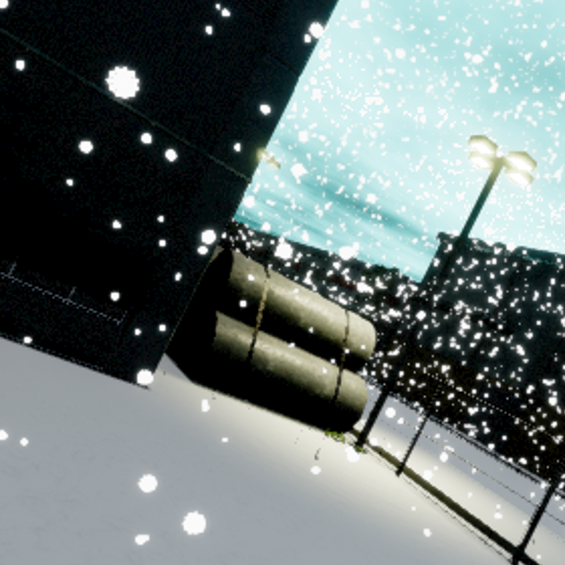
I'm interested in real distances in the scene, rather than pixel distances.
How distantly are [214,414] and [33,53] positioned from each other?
26.2 ft

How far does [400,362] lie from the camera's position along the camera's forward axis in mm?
19364

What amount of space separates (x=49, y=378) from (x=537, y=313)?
43.5m

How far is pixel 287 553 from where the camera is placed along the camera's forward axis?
8.41 m

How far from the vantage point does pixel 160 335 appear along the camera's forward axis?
14.3 meters

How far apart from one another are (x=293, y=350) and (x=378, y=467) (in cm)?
425

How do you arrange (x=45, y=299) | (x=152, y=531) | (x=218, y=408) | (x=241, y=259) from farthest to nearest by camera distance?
(x=241, y=259) → (x=218, y=408) → (x=45, y=299) → (x=152, y=531)

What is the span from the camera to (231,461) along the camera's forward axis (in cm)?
1171

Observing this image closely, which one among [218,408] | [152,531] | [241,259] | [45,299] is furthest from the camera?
[241,259]

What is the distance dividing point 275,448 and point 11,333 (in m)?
5.86

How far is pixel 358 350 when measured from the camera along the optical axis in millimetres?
20536

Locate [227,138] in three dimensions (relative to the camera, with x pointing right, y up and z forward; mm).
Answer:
(-1070, 2926, 14219)

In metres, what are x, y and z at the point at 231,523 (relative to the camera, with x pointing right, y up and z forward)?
(-0.68, -3.32, 8.64)

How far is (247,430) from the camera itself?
14815 mm

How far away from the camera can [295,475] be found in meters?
12.8

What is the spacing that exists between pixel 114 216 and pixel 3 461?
708 centimetres

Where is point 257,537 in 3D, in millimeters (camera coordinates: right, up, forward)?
(-320, -3498, 8534)

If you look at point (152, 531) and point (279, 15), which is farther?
point (279, 15)

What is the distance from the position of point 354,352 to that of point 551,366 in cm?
3004

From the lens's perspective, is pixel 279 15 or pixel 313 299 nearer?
pixel 279 15

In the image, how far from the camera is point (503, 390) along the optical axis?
157 ft

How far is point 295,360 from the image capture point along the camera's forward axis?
1892cm

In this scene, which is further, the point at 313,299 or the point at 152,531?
the point at 313,299
